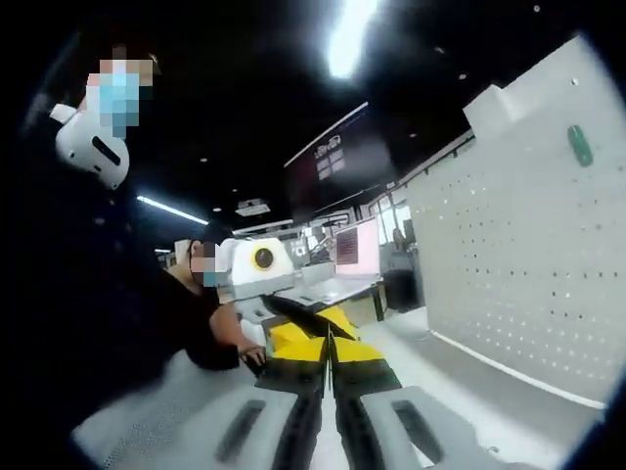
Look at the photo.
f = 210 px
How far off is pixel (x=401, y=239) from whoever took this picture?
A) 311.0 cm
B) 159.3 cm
A
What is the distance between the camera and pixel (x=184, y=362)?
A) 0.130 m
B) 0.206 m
B
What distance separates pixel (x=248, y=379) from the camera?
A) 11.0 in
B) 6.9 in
A
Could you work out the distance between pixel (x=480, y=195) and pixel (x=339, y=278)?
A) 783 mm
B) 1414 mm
A
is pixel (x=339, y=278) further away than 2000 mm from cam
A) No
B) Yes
A
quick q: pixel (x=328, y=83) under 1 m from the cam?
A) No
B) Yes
A
